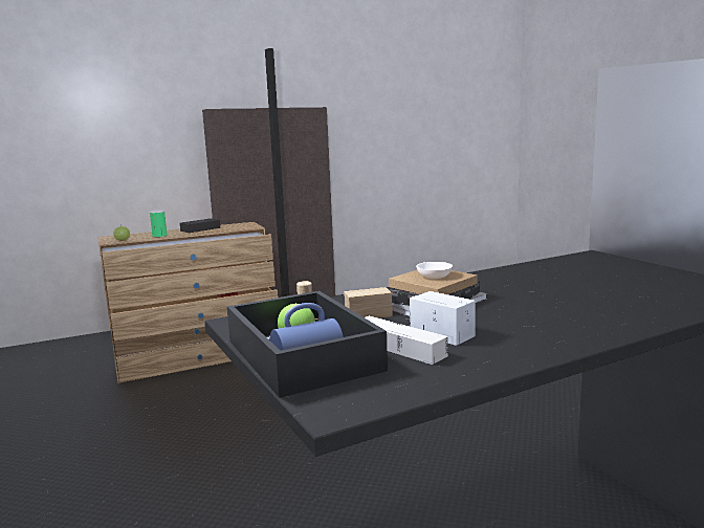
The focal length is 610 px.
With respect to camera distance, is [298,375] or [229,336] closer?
[298,375]

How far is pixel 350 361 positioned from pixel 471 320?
0.30 m

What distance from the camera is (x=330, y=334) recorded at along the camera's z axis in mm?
1079

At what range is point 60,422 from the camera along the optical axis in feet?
8.43

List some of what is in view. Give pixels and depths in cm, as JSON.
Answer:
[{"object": "bowl", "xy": [434, 266], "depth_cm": 146.2}, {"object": "box", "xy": [414, 342], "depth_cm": 110.7}, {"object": "block", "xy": [370, 302], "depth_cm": 134.3}]

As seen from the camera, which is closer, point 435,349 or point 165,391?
point 435,349

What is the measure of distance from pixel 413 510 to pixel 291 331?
1.08 meters

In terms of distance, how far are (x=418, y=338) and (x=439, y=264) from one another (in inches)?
15.33

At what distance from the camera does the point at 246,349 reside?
3.725ft

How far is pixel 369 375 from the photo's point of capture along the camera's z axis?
41.53 inches

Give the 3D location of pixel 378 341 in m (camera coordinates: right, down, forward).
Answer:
(0.046, 0.133, 1.050)

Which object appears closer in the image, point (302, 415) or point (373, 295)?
point (302, 415)

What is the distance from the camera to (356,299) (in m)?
1.33

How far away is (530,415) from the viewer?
2.42 metres

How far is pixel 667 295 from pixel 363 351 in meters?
0.84

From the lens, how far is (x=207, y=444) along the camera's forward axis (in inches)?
91.85

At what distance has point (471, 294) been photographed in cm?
142.9

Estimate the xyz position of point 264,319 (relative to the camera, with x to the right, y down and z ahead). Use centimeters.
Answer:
(-17.9, 11.3, 126.2)
